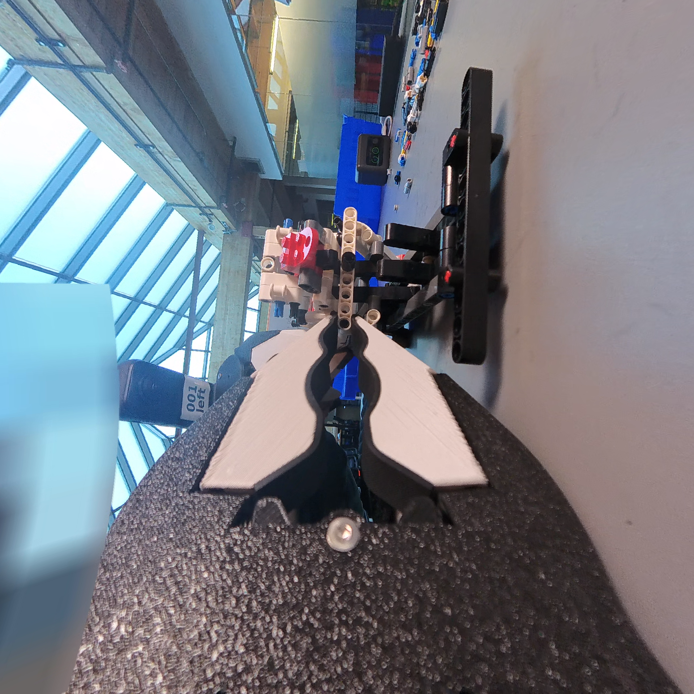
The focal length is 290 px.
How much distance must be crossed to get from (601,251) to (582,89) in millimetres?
42

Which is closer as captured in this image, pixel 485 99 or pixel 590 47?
pixel 590 47

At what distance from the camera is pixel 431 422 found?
79mm

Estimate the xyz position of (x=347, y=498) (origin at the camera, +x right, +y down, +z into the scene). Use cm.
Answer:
(0.1, 15.8, 30.3)

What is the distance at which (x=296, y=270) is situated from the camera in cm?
14.0

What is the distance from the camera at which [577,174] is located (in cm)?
6.7

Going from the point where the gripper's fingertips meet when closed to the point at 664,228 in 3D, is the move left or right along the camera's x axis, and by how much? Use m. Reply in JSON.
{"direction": "right", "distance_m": 0.052}

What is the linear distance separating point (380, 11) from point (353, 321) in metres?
5.106

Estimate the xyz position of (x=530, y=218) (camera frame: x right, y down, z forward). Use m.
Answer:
(0.053, -0.037, 0.084)

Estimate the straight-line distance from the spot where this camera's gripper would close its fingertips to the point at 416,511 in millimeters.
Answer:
106

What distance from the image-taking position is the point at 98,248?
4695 millimetres

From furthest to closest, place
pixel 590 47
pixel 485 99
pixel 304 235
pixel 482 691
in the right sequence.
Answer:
1. pixel 304 235
2. pixel 485 99
3. pixel 590 47
4. pixel 482 691

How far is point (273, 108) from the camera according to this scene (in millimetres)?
4604

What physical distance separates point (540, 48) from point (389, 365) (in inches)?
4.13

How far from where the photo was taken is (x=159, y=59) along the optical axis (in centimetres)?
358.5

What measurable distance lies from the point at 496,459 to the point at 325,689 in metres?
0.053

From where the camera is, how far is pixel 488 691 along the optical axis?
0.120ft

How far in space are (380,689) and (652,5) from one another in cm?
11.7

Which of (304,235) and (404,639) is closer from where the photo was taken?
(404,639)

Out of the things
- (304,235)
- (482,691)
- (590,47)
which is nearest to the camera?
(482,691)

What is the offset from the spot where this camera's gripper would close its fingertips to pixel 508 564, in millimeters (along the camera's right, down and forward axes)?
(27, 50, -105)

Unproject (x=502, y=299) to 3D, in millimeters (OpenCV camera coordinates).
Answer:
(52, -16, 97)

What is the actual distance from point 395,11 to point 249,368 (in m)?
5.191

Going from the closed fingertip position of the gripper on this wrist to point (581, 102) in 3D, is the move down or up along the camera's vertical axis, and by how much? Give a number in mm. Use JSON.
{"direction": "up", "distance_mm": 42}

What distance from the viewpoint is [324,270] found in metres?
0.146

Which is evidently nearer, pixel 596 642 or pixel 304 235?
pixel 596 642

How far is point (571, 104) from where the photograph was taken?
0.233 feet
